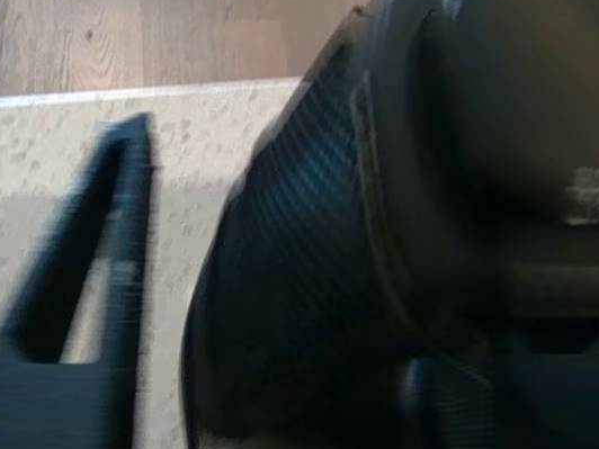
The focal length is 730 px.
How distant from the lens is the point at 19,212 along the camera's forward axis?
250 millimetres

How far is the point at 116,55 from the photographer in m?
1.302

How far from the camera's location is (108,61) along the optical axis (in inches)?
50.97

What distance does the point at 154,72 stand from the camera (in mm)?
1286

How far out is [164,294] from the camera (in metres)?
0.245

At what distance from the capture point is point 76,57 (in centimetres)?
128.7

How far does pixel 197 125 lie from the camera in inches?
10.38

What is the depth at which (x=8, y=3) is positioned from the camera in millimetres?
1318

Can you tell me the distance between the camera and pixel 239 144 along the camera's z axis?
0.868 ft

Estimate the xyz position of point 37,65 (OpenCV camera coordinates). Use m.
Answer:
(-0.482, -0.291, 1.269)
